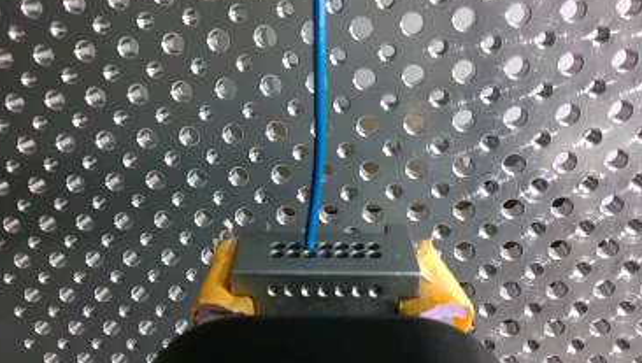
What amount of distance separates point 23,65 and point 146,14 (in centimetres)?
6.3

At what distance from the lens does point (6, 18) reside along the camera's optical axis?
230mm

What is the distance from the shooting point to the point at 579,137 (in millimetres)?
217

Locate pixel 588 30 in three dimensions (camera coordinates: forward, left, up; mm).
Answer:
(204, -102, 58)

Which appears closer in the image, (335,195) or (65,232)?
(335,195)

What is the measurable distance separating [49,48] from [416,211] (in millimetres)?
178

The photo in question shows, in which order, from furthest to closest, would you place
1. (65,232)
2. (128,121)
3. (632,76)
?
(65,232) → (128,121) → (632,76)

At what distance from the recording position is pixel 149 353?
0.28 meters

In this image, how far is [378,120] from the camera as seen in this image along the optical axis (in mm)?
225

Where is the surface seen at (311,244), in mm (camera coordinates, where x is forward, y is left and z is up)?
(120, 2, -14)

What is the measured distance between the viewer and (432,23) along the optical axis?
0.21 meters

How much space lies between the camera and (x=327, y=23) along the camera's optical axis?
0.21 meters

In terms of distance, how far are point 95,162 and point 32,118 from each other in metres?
0.03

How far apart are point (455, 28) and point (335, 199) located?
0.09 m

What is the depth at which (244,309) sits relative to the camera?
0.11 meters

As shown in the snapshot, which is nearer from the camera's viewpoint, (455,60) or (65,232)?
(455,60)

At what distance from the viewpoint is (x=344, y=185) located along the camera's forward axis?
23.6 cm

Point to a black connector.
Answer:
(327,265)

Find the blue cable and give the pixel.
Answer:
(320,99)
